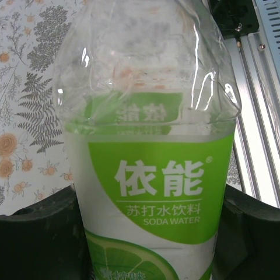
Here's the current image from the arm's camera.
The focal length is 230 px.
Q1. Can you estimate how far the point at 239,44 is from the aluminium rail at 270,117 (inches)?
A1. 5.3 inches

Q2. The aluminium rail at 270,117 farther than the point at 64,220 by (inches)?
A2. 10.4 inches

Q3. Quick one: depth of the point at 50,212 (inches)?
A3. 2.9 inches

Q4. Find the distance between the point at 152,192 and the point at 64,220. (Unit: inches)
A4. 1.2 inches

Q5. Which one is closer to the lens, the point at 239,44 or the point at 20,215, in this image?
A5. The point at 20,215

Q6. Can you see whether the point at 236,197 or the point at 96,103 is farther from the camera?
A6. The point at 236,197

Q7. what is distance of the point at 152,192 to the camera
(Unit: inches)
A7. 2.7 inches

